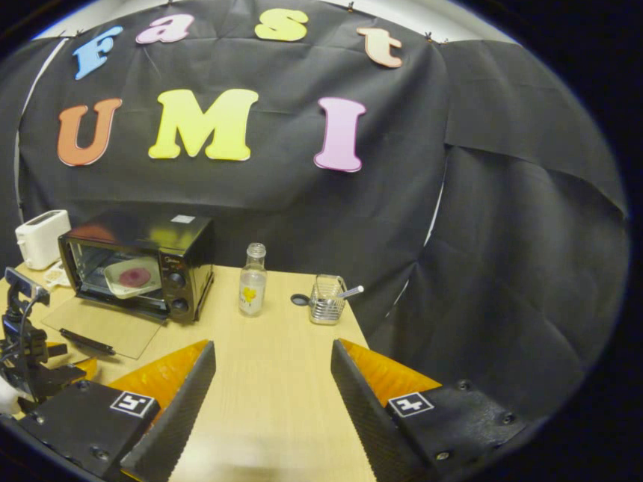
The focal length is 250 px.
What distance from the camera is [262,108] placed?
0.682 metres

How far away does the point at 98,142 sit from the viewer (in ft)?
1.708

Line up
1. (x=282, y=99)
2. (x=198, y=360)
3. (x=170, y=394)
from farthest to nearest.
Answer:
(x=282, y=99)
(x=198, y=360)
(x=170, y=394)

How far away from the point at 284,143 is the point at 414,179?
0.502 meters

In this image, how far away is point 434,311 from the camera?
0.819m

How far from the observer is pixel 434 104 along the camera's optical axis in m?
0.762

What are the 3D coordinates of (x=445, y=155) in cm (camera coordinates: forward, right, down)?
(83.6, 52.9, -39.6)

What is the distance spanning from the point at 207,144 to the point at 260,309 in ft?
2.039

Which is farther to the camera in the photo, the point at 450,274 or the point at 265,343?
the point at 450,274

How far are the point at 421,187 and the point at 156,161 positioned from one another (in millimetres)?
970

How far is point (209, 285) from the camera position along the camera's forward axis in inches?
22.31

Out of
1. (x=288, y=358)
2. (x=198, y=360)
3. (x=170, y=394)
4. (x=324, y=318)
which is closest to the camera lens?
(x=170, y=394)

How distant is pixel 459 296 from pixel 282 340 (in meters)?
0.631

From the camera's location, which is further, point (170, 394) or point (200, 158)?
point (200, 158)

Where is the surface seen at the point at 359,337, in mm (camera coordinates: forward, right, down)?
(525, 99, 255)

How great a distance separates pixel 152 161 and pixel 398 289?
1133mm

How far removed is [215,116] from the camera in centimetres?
65.2

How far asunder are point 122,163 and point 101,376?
78.7cm

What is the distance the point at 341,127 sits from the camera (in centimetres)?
74.7

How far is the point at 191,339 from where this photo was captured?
39.3 centimetres

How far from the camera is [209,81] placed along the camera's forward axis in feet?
1.957

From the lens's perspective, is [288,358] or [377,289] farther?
[377,289]

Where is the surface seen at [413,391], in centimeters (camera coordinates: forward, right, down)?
(7.9, 4.5, 7.1)
